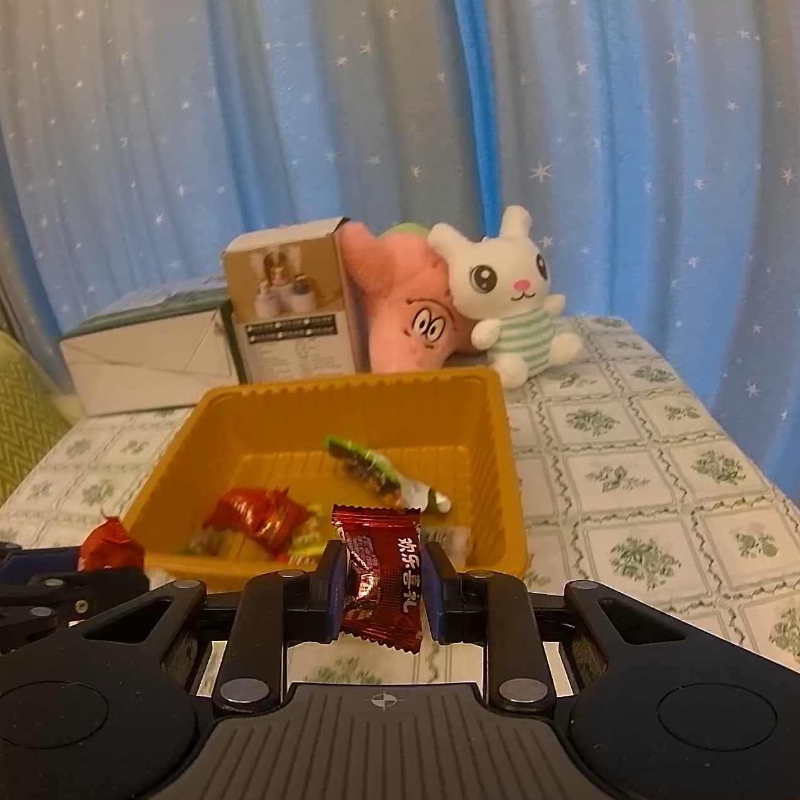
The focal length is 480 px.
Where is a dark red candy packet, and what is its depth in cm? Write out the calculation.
Pixel: (380, 575)
Edges: (376, 507), (378, 644)
Apparent size = sqrt((378 - 376)^2 + (644 - 507)^2) = 137 px
Physical size ≈ 4.3 cm
Distance from the camera = focal length * physical size / apparent size = 480 * 4.3 / 137 = 15.1 cm
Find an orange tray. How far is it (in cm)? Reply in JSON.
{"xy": [501, 445], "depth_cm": 31.9}
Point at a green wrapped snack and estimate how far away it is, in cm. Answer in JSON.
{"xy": [368, 466], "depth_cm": 37.3}
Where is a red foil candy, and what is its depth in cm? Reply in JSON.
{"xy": [257, 514], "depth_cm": 35.2}
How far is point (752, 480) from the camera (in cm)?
32.3
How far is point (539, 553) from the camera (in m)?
0.32
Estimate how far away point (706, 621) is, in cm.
24.0
